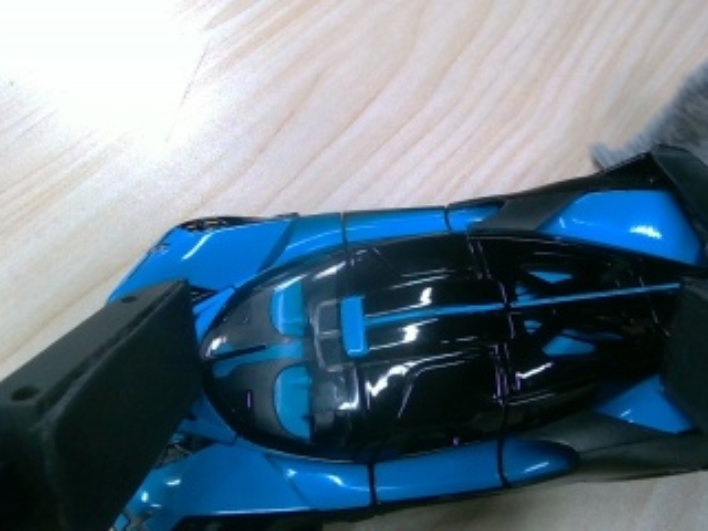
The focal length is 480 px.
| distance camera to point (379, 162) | 147 mm |
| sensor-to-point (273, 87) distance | 162 mm |
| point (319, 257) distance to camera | 104 mm |
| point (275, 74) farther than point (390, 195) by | 23 mm |
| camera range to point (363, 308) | 89 mm |
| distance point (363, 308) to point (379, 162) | 71 mm |
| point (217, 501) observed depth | 84 mm |
